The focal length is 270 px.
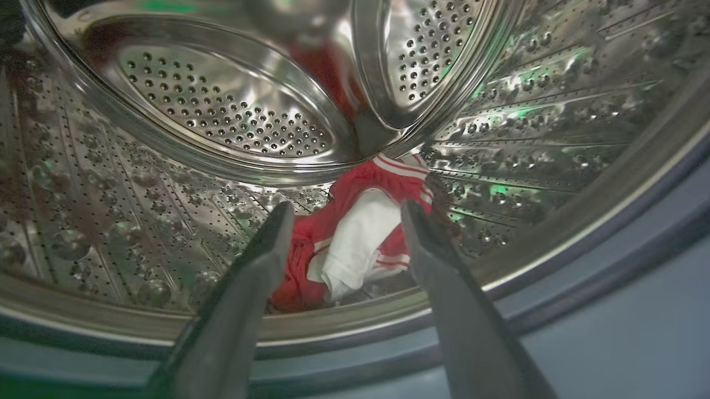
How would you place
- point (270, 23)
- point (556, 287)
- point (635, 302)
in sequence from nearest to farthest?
point (635, 302)
point (556, 287)
point (270, 23)

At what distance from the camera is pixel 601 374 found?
0.129m

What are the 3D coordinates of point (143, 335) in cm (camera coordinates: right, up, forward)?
(-10.5, -7.1, 13.3)

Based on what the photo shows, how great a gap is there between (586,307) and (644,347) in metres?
0.030

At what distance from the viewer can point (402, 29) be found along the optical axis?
1.122 feet

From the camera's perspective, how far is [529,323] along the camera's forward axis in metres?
0.165

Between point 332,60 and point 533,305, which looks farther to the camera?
point 332,60

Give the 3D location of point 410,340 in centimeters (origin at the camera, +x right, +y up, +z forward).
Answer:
(3.9, -10.1, 18.5)

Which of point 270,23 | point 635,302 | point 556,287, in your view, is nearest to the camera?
point 635,302

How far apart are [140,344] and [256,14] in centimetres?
33.8

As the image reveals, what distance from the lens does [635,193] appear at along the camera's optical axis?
15.1 cm

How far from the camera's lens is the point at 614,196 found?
0.161 m

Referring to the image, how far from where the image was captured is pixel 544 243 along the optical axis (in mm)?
184

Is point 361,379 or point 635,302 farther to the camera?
point 361,379

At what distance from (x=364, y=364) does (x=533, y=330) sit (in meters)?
0.106

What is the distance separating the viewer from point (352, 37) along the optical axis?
13.64 inches

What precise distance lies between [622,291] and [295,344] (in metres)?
0.194

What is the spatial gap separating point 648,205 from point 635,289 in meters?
0.048

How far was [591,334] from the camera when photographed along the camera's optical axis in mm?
141

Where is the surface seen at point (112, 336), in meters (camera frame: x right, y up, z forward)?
(-0.113, -0.068, 0.124)

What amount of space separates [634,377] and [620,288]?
0.140ft

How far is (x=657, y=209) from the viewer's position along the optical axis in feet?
0.461
